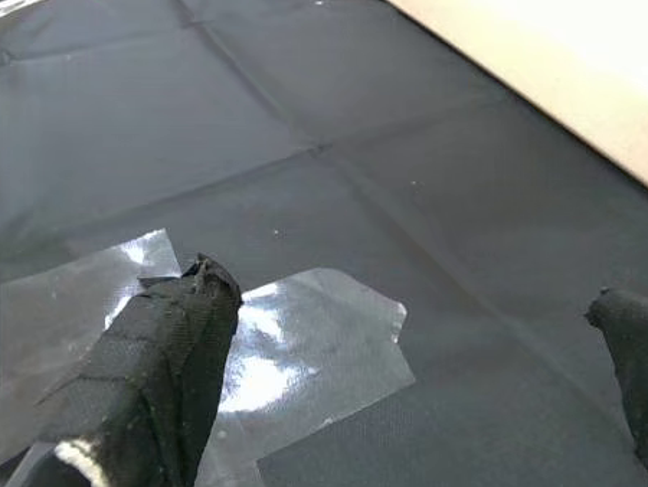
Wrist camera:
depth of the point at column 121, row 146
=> 11.1 in
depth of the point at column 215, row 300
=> 3.7 in
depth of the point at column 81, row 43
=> 15.0 in
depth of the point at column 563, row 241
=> 7.9 in
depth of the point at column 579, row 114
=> 9.7 in
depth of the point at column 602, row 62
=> 9.1 in
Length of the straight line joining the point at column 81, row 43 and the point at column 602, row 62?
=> 12.2 in
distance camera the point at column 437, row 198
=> 9.0 in
